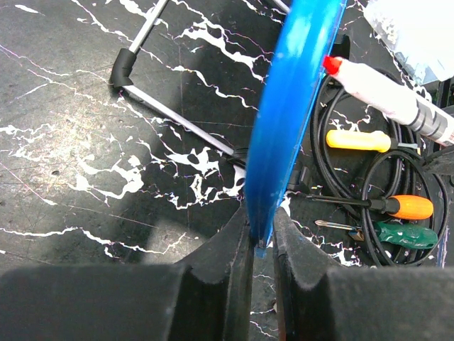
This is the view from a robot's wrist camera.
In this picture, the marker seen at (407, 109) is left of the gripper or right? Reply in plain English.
Easy: right.
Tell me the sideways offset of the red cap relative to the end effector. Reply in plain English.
0.7 in to the right, roughly.
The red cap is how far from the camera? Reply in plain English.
Depth: 2.9 in.
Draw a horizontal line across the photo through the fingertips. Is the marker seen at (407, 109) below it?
No.
